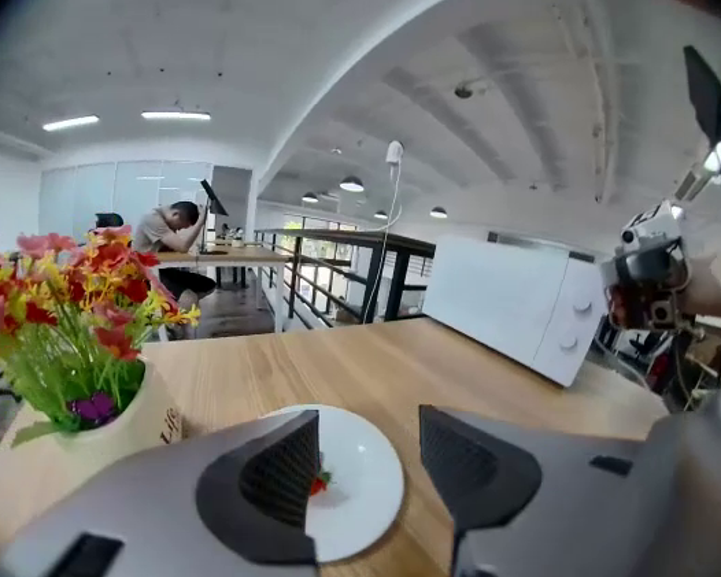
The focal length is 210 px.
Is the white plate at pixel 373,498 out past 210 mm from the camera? No.
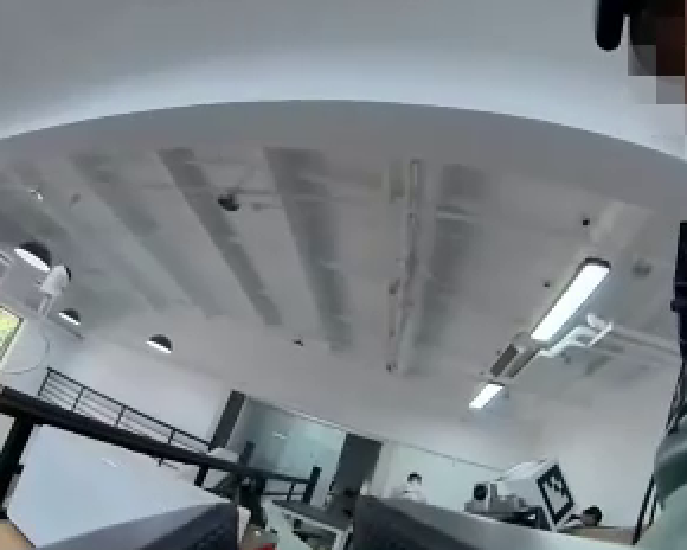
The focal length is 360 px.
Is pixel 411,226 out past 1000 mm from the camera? Yes.
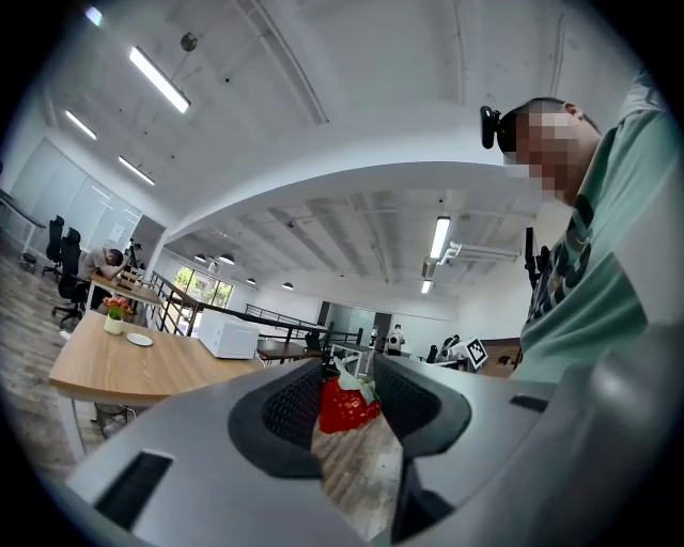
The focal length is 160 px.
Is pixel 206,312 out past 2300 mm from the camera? No.
